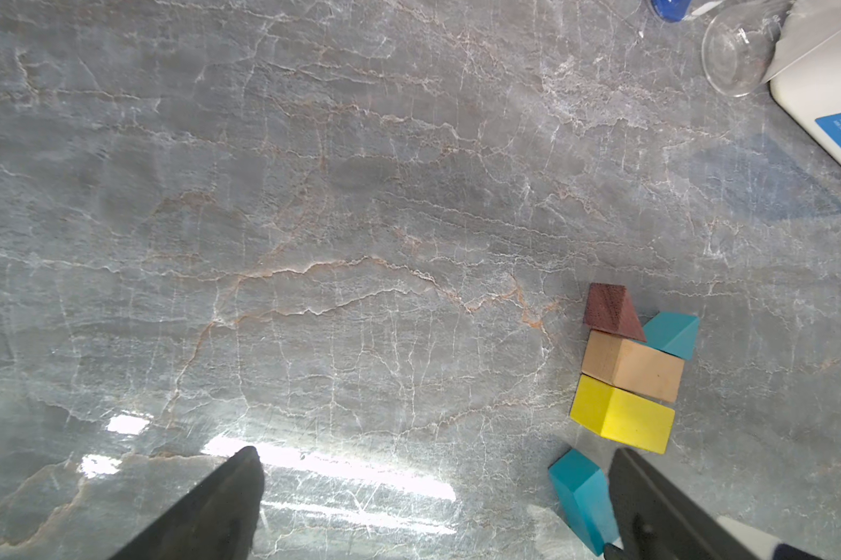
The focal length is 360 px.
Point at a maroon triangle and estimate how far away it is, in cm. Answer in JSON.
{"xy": [609, 315], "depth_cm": 23.1}
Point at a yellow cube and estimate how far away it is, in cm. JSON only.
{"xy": [612, 412], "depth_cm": 22.3}
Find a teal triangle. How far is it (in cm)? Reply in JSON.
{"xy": [670, 330], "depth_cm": 25.1}
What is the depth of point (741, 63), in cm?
30.1
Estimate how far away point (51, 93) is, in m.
0.15
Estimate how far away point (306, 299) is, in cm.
18.6
